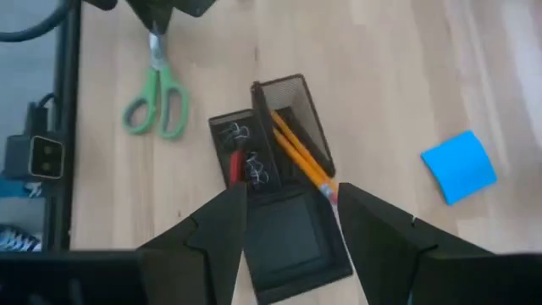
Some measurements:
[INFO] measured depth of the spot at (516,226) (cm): 35.1
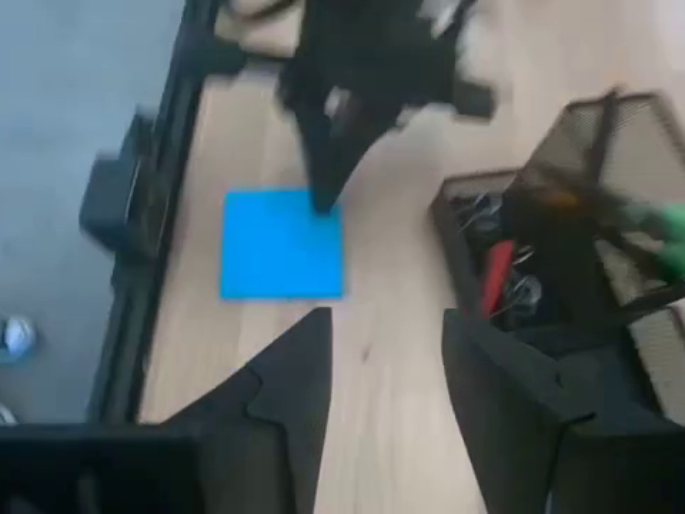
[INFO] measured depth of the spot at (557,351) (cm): 28.3
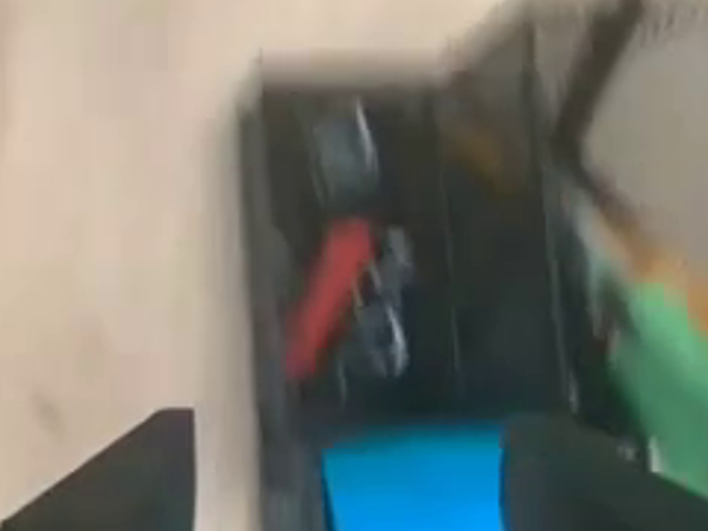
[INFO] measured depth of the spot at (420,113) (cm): 28.4
